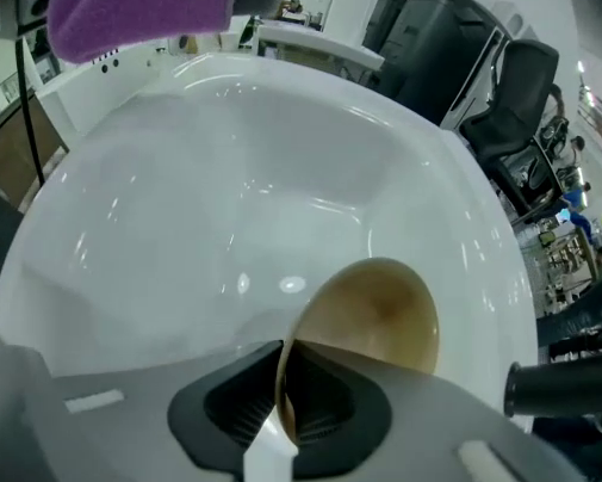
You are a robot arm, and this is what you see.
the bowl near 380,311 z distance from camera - 5.0 inches.
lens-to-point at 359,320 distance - 4.9 inches.
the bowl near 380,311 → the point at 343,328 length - 1.2 inches.
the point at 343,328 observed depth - 4.8 inches.
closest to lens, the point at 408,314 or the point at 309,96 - The point at 408,314.
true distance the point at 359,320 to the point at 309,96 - 9.5 inches.
